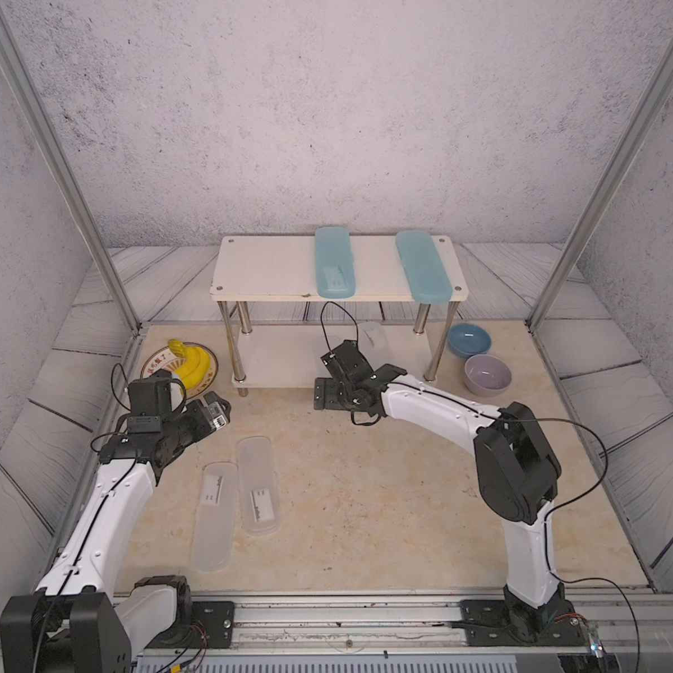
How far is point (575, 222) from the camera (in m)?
1.030
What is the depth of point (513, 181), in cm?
95.7
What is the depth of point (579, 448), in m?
0.981
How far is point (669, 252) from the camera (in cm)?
80.6
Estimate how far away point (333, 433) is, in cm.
100.7
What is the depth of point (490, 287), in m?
1.188
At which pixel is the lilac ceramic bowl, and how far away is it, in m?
(485, 375), 1.077 m
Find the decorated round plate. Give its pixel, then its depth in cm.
(162, 359), 114.5 cm
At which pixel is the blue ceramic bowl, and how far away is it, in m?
(466, 340), 1.169 m
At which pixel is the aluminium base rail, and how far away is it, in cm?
(637, 632), 72.0 cm
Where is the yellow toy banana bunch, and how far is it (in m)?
(193, 367), 1.065 m
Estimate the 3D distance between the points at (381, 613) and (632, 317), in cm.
79.2
